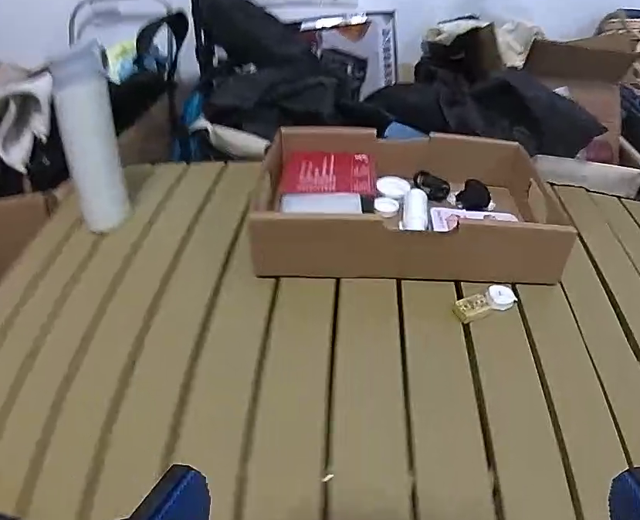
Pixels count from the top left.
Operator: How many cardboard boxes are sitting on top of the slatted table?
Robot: Just one
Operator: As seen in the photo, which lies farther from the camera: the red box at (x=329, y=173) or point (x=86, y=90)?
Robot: Seen from the camera, of the red box at (x=329, y=173) and point (x=86, y=90) the further one is the red box at (x=329, y=173).
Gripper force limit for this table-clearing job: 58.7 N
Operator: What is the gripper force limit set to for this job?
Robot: 58.7 N
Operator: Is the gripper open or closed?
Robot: The gripper is open, with its two blue tips far apart.
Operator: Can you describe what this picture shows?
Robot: A tan slatted table holds an open cardboard box of small items, a tall whitish cylinder and a small yellow item with a white round part, with bags and boxes piled up behind it and two blue gripper tips at the bottom edge.
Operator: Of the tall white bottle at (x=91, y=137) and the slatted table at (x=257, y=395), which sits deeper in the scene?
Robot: Between the tall white bottle at (x=91, y=137) and the slatted table at (x=257, y=395), the object deeper in the scene is the tall white bottle.
